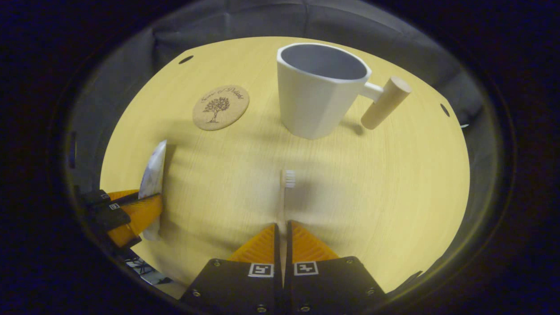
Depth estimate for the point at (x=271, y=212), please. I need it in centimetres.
15.2 centimetres
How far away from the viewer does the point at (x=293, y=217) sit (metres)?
0.150 metres
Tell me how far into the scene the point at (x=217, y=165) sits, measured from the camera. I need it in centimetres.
17.1 centimetres
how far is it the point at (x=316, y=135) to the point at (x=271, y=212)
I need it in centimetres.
11.3 centimetres
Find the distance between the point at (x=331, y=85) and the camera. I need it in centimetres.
8.3 centimetres
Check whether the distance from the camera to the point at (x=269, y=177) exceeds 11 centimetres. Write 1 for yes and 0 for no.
1
